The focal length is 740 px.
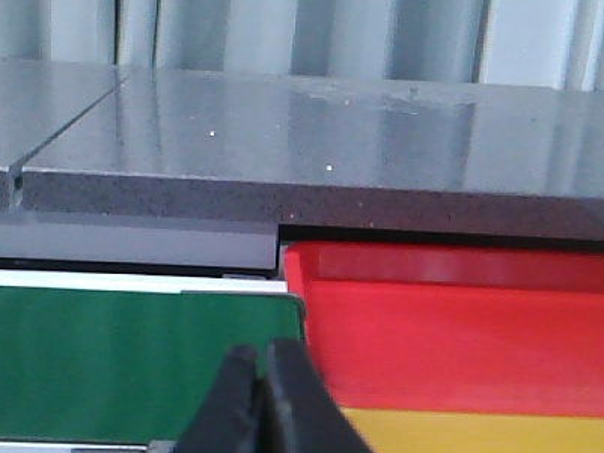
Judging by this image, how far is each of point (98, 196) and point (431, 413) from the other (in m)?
0.334

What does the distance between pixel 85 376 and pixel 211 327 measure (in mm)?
83

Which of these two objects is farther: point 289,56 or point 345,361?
point 289,56

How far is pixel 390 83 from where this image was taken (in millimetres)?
1169

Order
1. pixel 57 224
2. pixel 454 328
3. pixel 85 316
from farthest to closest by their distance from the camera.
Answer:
pixel 57 224, pixel 454 328, pixel 85 316

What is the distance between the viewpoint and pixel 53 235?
63.8 cm

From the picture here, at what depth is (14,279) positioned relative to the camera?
2.033 feet

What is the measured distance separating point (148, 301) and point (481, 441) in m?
0.211

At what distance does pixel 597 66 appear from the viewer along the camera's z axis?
1.220m

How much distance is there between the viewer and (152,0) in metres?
1.170

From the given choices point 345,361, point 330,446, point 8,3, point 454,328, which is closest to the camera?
point 330,446

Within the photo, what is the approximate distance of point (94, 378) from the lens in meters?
0.373

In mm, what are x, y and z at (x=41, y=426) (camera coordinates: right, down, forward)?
(-117, 90, 333)

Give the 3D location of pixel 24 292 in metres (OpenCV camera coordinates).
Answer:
(-0.171, 0.041, 0.452)

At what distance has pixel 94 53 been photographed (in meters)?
1.180

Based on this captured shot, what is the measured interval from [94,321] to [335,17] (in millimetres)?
907

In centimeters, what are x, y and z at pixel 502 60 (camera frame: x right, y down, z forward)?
(32.6, -27.1, 122.6)

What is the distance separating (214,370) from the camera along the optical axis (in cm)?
38.9

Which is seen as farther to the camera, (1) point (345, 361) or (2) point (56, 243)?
(2) point (56, 243)

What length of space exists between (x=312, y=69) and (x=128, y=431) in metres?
0.979

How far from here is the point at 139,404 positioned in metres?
0.355

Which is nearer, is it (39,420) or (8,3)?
(39,420)

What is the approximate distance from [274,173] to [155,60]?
2.094ft
